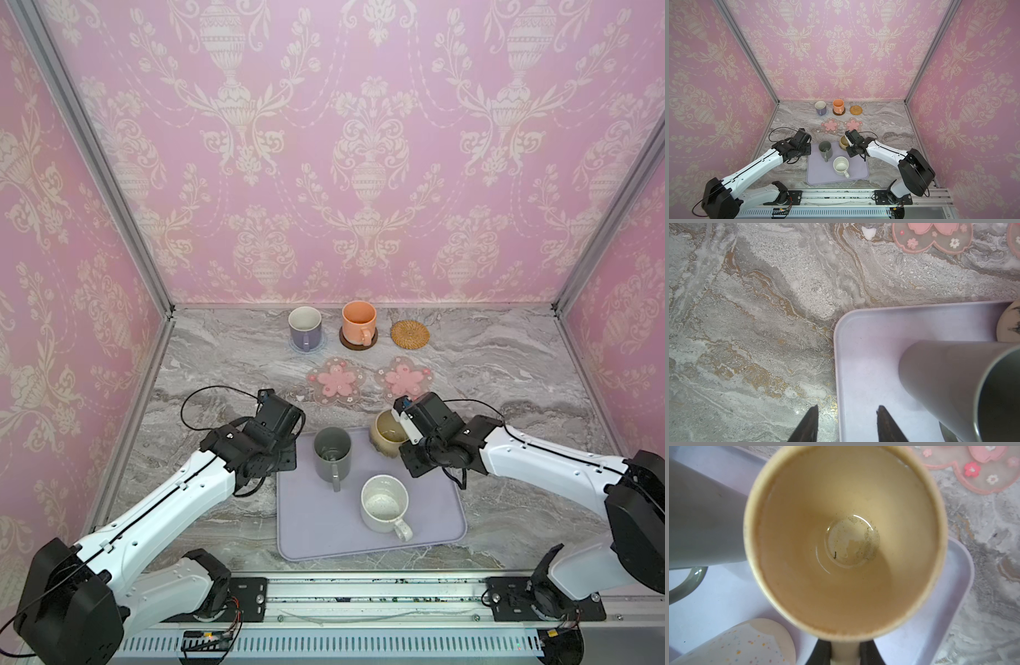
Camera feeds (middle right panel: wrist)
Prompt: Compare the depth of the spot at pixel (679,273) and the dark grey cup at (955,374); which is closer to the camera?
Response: The dark grey cup at (955,374)

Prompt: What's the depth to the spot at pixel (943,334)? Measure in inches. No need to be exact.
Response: 8 in

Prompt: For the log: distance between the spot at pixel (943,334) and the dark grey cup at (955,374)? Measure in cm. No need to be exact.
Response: 12 cm

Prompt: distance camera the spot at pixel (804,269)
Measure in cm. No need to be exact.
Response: 20 cm

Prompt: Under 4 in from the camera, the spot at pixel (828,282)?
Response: No

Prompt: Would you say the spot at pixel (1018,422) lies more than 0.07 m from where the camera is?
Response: Yes

